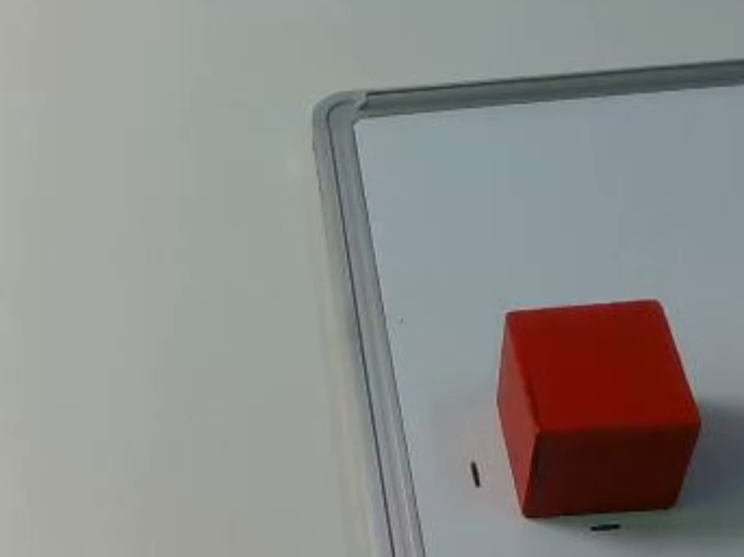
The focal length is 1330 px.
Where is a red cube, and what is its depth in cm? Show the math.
Position in the image: (599, 408)
Endpoints: (590, 304), (606, 511)
Apparent size = sqrt((606 - 590)**2 + (511 - 304)**2) = 208 px
Physical size ~ 6.8 cm
Distance = focal length * physical size / apparent size = 1330 * 6.8 / 208 = 43.5 cm
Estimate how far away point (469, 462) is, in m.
0.463
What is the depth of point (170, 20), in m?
0.655
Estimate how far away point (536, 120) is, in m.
0.579
